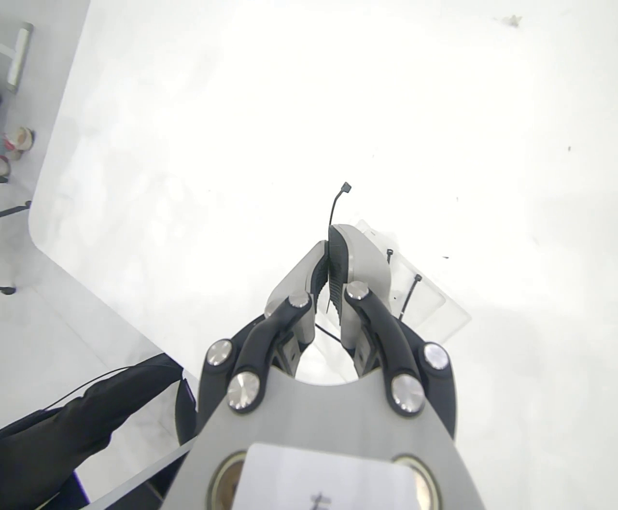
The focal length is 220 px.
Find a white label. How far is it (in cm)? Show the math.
Pixel: (280, 477)
Edges: (241, 476), (413, 476)
Apparent size = 413 - 241 = 172 px
Actual size ~ 3.4 cm
Distance = focal length * actual size / apparent size = 220 * 3.4 / 172 = 4.3 cm
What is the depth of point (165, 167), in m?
0.258
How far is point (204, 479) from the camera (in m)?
0.044
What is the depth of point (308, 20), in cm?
21.1
